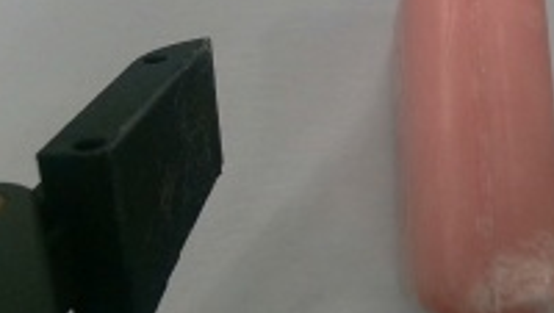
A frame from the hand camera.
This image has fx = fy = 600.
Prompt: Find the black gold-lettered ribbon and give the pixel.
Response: Black gold-lettered ribbon not visible

